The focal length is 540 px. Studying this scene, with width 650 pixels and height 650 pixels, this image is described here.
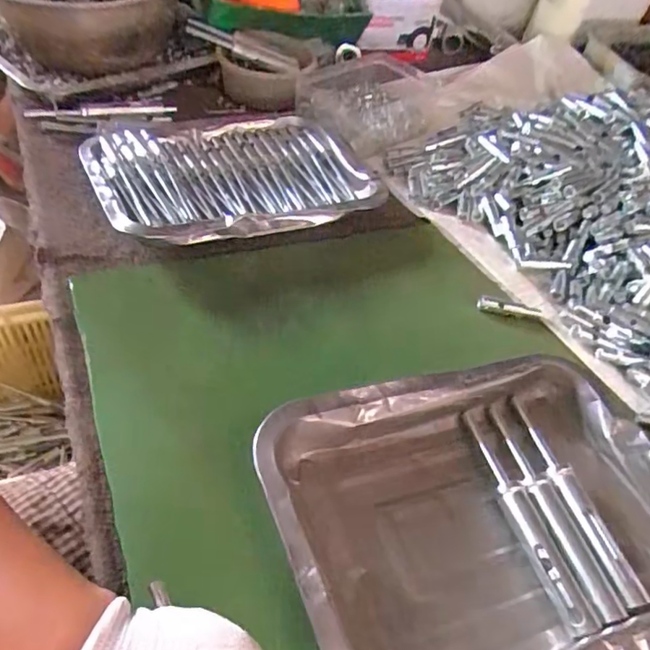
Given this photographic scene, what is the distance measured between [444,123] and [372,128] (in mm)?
115

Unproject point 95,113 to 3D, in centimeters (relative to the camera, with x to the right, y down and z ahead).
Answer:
(-24.4, -22.1, 56.4)

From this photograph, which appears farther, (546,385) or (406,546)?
(546,385)

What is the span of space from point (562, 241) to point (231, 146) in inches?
13.04

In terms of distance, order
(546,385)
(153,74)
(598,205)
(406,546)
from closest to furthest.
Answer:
(406,546), (546,385), (598,205), (153,74)

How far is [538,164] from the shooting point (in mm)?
581

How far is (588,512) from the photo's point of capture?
1.102ft

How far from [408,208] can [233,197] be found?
0.17 m

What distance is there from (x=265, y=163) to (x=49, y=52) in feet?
0.86

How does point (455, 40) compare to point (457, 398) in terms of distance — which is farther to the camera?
point (455, 40)

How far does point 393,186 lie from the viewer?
0.58m

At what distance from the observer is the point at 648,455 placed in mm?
365

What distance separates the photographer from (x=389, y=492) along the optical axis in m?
0.33

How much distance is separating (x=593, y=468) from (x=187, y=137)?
0.47 metres

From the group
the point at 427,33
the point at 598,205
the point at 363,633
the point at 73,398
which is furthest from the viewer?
the point at 427,33

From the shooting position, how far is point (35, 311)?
77.1 cm

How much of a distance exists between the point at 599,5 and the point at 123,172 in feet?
2.36

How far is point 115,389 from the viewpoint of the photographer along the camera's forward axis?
353mm

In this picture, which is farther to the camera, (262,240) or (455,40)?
(455,40)

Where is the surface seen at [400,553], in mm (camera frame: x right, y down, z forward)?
(43, 133, 307)

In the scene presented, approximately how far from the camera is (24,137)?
1.754 feet

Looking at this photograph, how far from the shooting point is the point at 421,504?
33.7 cm

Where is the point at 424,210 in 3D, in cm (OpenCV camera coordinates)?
(9.6, -11.2, 56.1)
